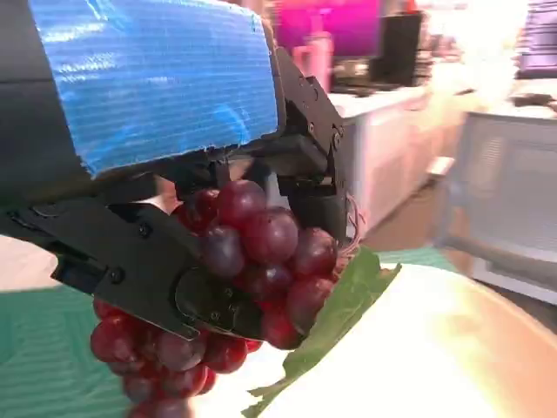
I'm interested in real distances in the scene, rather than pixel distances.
Pixel (222, 405) lies at a distance from pixel (224, 389) of about 1.3 cm.
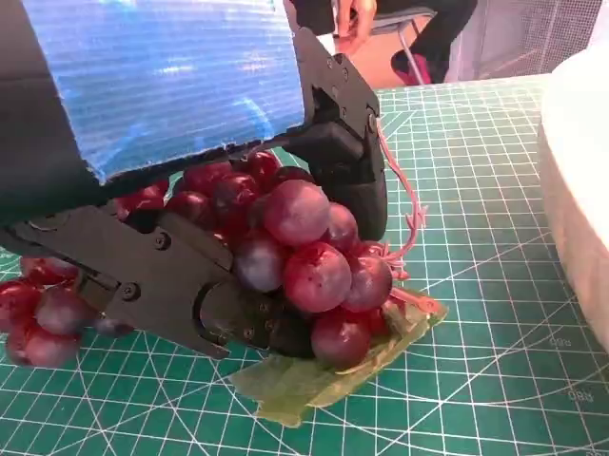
Pixel (502, 414) lies at a distance from pixel (147, 422) of about 11.1 cm.
